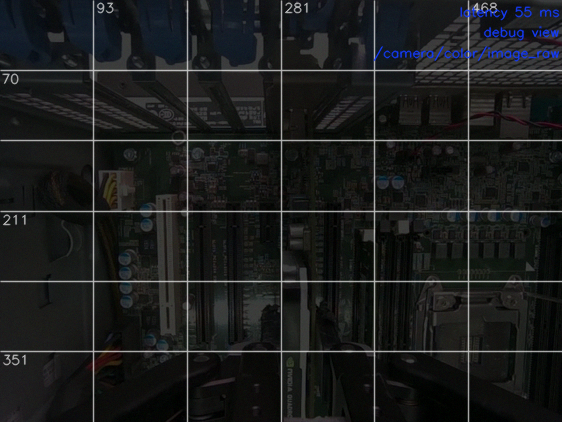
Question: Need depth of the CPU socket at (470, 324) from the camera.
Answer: Somewhere near 22.7 cm.

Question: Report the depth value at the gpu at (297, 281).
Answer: Depth: 14.3 cm.

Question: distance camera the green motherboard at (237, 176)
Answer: 21.7 cm from the camera.

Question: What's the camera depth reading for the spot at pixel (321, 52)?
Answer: 10.5 cm.

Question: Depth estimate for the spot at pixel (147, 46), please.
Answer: It's 9.5 cm away.

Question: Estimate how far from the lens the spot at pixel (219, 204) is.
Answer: Close to 21.8 cm.

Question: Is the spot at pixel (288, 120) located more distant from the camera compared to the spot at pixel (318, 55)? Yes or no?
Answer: Yes.

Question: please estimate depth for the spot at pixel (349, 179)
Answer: About 21.9 cm from the camera.

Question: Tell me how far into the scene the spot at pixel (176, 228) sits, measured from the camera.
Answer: Around 21.4 cm.

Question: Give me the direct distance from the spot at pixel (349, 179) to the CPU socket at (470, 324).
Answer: approx 12.6 cm

